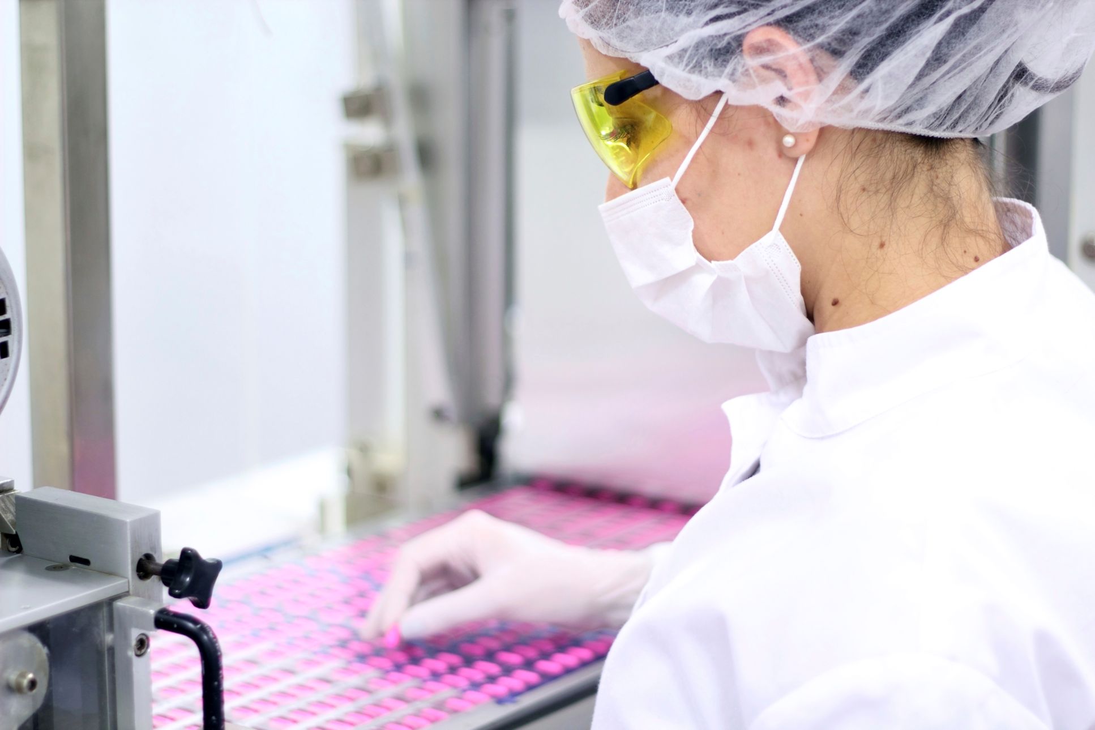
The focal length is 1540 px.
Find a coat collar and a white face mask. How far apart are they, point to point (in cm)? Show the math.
Coat collar: pixel (929, 337), depth: about 73.9 cm
White face mask: pixel (703, 283), depth: about 81.8 cm
Offset in the image plane: about 10.5 cm
Depth offset = 81.8 - 73.9 = 7.9 cm
Total distance = sqrt(offset in the image plane^2 + depth offset^2) = sqrt(10.5^2 + 7.9^2) = 13.1 cm
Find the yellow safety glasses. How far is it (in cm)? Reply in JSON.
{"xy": [620, 122], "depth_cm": 81.4}
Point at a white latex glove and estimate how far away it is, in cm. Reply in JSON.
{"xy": [504, 580], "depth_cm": 97.9}
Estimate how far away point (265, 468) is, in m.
1.245
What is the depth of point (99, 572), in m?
0.718
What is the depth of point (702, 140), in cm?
78.9
